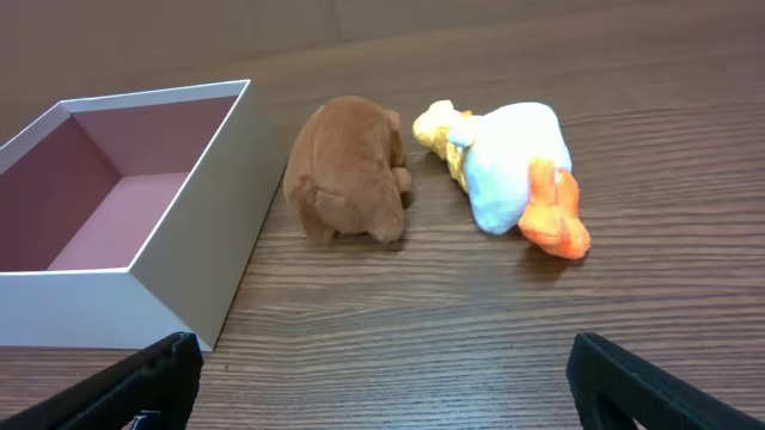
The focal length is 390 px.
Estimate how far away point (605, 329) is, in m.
0.22
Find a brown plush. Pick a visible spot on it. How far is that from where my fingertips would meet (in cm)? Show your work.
Where the fingertips would meet: pixel (378, 355), depth ≈ 9.5 cm
Brown plush: pixel (348, 170), depth ≈ 25.4 cm
Ahead = object depth − fingertip depth = 25.4 − 9.5 = 15.9 cm
Right of the fingertips ≈ -2.0 cm
Down from the fingertips ≈ -6.3 cm
Distance = √(ahead² + right² + down²) = √(15.9² + (-2.0)² + (-6.3)²) = 17.2 cm
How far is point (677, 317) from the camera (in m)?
0.22
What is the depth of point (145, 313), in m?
0.22
